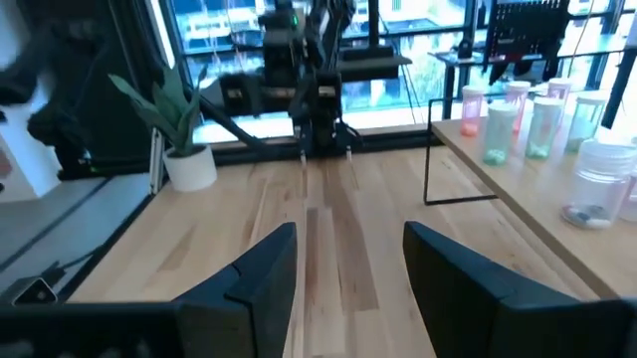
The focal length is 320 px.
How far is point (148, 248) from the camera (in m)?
0.504
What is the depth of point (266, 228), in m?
0.528
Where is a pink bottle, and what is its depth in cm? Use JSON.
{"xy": [472, 90], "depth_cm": 39.8}
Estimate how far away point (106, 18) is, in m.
0.651
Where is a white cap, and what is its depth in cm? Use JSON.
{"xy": [589, 97], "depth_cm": 32.5}
